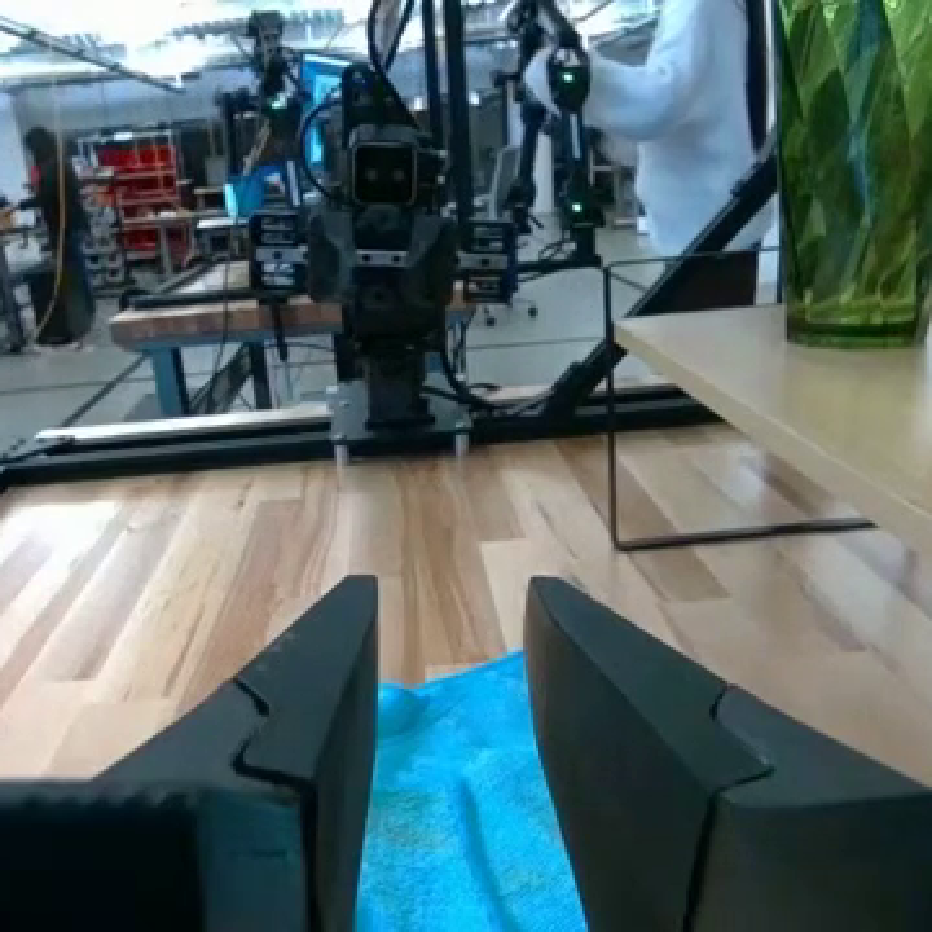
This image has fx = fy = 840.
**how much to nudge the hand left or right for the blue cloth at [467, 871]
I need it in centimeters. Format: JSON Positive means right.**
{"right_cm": 1.7}

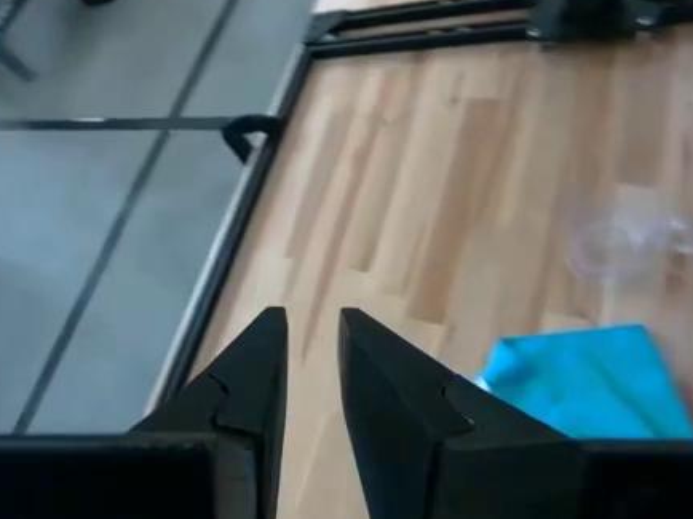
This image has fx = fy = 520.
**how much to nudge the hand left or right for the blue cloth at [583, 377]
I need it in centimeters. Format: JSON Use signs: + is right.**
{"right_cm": 24.8}

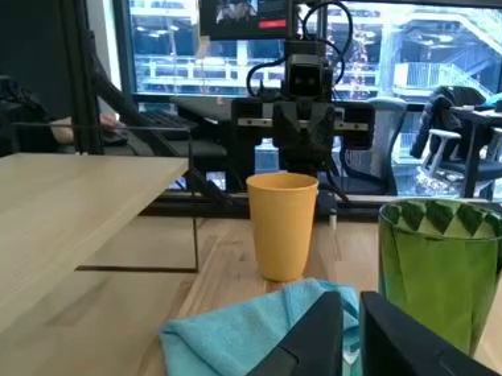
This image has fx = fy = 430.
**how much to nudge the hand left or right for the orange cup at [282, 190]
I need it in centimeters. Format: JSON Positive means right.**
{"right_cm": -4.7}

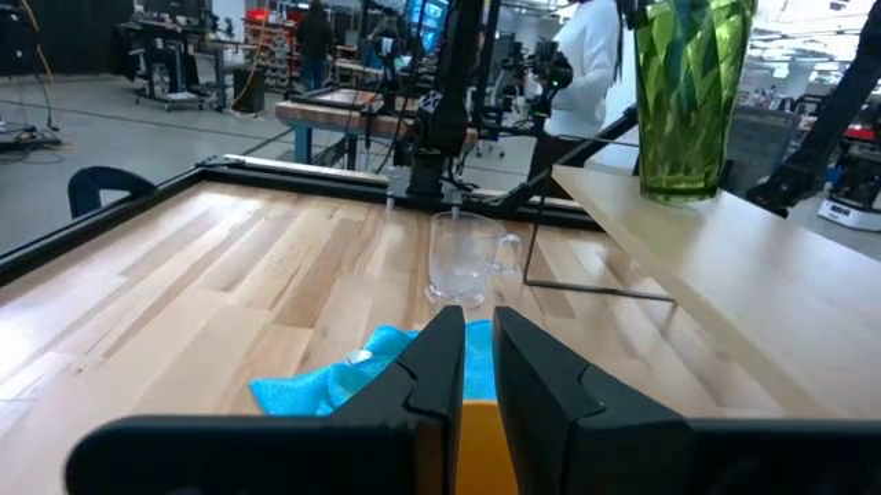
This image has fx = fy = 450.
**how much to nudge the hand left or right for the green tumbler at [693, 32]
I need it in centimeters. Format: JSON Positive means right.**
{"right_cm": 19.2}

